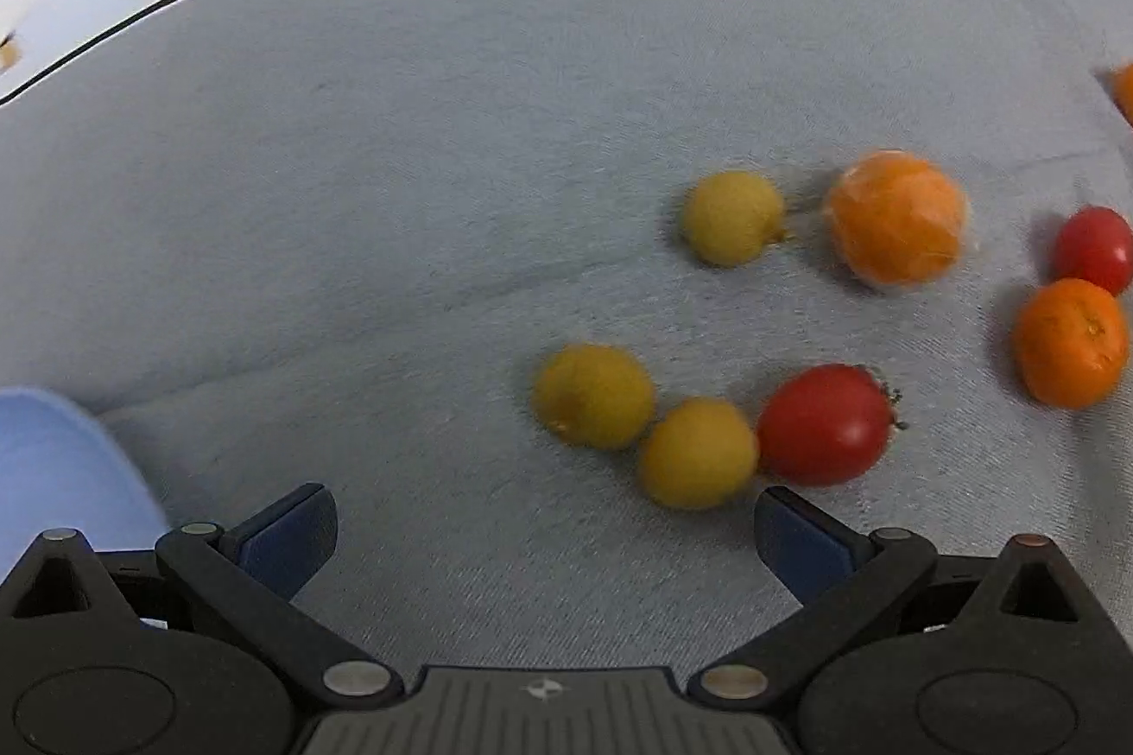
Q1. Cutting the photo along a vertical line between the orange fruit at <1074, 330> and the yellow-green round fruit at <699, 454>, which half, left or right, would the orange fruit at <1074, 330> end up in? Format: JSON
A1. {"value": "right"}

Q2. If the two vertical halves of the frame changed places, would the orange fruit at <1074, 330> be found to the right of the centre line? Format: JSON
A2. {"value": "no"}

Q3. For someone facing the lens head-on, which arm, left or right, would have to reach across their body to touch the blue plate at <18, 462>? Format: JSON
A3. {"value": "left"}

